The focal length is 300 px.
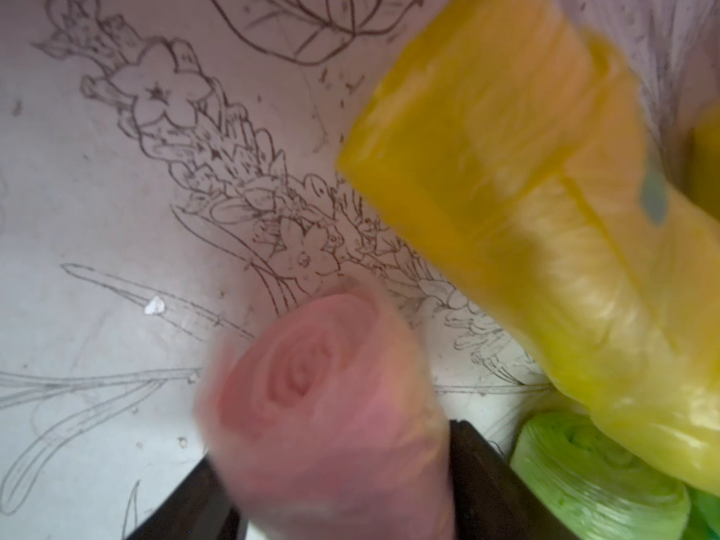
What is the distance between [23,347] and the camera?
0.083 metres

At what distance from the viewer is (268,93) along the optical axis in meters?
0.079

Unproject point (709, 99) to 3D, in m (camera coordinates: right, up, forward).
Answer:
(0.125, 0.057, 0.111)

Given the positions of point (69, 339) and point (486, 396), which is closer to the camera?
point (69, 339)

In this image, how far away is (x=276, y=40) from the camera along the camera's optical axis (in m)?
0.076

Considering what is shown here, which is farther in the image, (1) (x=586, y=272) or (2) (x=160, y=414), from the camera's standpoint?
(2) (x=160, y=414)

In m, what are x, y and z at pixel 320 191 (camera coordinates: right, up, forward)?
(-0.012, 0.022, 0.089)

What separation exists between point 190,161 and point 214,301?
0.038m

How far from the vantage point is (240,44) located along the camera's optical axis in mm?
74

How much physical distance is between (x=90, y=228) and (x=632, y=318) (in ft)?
0.431

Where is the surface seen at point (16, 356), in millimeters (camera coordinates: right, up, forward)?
(-96, -23, 83)

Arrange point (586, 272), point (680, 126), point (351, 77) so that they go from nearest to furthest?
point (586, 272) → point (351, 77) → point (680, 126)

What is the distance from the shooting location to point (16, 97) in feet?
0.222

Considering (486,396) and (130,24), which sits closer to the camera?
(130,24)

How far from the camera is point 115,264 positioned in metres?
0.082

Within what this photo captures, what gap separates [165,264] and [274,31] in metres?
0.065

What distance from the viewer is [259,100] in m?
0.079

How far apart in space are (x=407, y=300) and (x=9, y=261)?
0.112 metres

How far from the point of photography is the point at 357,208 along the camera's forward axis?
0.093 meters

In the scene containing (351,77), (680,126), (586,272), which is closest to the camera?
(586,272)

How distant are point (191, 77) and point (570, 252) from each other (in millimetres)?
94

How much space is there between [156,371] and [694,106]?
20.1 cm

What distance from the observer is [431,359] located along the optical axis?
115 mm
